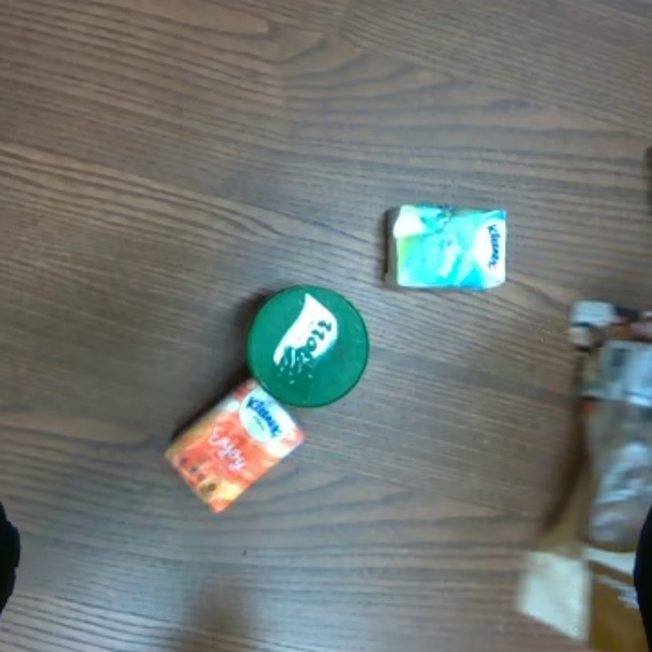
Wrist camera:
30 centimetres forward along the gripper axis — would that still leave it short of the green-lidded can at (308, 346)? Nope.
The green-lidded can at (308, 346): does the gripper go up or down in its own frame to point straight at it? Down.
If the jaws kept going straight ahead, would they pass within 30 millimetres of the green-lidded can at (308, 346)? Nope.
